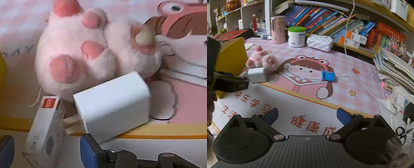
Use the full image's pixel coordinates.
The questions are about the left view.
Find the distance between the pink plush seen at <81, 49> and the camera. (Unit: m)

0.178

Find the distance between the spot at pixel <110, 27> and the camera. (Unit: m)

0.193

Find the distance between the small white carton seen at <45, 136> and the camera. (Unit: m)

0.164

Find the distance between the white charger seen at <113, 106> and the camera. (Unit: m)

0.167

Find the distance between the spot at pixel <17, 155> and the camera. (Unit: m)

0.189

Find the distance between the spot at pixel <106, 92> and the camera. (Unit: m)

0.170

